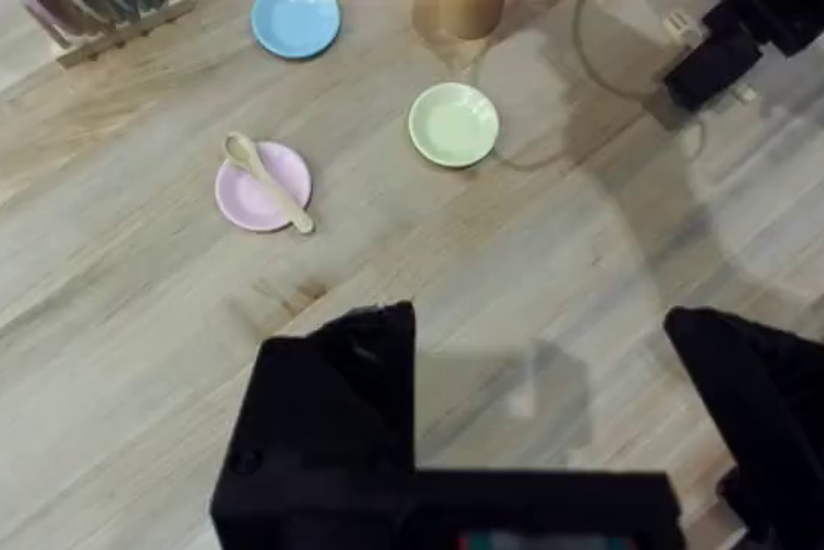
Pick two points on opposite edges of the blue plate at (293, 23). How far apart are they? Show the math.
Physical size ≈ 7.5 cm
Edges: (254, 29), (337, 29)
Size in pixels = 337 - 254 = 83 px
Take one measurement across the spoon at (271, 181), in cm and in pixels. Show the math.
Physical size ≈ 10.8 cm
Edges: (227, 137), (313, 224)
Size in pixels = √((313 - 227)² + (224 - 137)²) = 122 px
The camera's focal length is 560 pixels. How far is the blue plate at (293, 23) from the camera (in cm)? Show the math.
Distance = focal length × physical size / size in pixels = 560 × 7.5 / 83 = 50.6 cm
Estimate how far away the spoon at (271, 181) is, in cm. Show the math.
Distance = focal length × physical size / size in pixels = 560 × 10.8 / 122 = 49.6 cm
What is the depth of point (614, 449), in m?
0.447
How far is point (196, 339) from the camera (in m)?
0.449
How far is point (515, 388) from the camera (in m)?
0.453
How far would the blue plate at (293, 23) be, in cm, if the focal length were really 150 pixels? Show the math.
Distance = focal length × physical size / size in pixels = 150 × 7.5 / 83 = 13.6 cm
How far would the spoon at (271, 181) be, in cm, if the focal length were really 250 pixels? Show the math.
Distance = focal length × physical size / size in pixels = 250 × 10.8 / 122 = 22.1 cm
